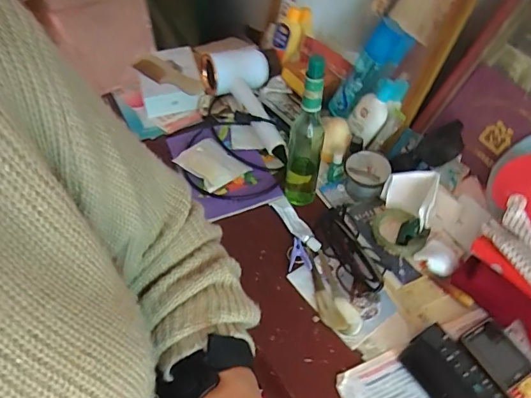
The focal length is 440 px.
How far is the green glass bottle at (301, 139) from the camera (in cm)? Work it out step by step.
Opposite edges: (319, 55), (296, 206)
Physical size ~ 20.9 cm
Size in pixels = sqrt((319 - 296)**2 + (206 - 55)**2) = 153 px
Distance = focal length * physical size / size in pixels = 440 * 20.9 / 153 = 60.1 cm
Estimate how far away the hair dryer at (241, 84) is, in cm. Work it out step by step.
Opposite edges: (270, 49), (270, 154)
Physical size ~ 18.3 cm
Size in pixels = 154 - 49 = 105 px
Distance = focal length * physical size / size in pixels = 440 * 18.3 / 105 = 76.7 cm
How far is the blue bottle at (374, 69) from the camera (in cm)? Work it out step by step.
Opposite edges: (398, 24), (332, 115)
Physical size ~ 17.9 cm
Size in pixels = sqrt((398 - 332)**2 + (115 - 24)**2) = 112 px
Distance = focal length * physical size / size in pixels = 440 * 17.9 / 112 = 70.3 cm
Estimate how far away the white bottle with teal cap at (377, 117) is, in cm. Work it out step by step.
Opposite edges: (408, 83), (351, 142)
Physical size ~ 12.8 cm
Size in pixels = sqrt((408 - 351)**2 + (142 - 83)**2) = 82 px
Distance = focal length * physical size / size in pixels = 440 * 12.8 / 82 = 68.7 cm
